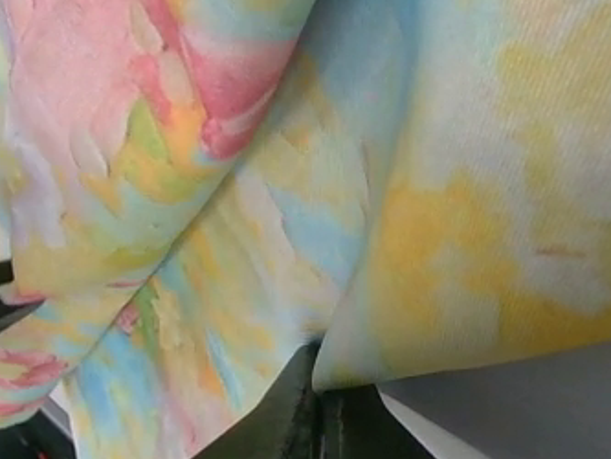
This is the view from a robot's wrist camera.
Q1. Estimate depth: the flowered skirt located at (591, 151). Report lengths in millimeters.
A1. About 77 millimeters.

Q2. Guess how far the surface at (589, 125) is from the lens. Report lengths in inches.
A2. About 3.0 inches.

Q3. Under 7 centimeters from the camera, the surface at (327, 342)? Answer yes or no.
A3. No.

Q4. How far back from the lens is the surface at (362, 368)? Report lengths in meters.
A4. About 0.118 meters.

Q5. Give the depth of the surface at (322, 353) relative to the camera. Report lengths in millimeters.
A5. About 126 millimeters.

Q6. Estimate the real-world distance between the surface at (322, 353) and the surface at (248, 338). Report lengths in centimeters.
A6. About 4.1 centimeters.

